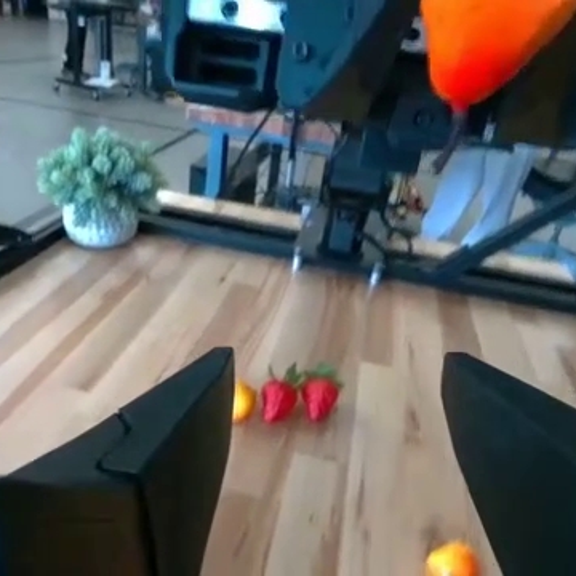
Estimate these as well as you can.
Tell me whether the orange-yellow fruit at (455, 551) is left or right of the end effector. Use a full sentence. From the hand's current position, the orange-yellow fruit at (455, 551) is to the right.
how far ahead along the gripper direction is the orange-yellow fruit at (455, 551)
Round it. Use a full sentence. The forward offset of the orange-yellow fruit at (455, 551) from the gripper's fingertips along the gripper's pointing direction is 15 cm.
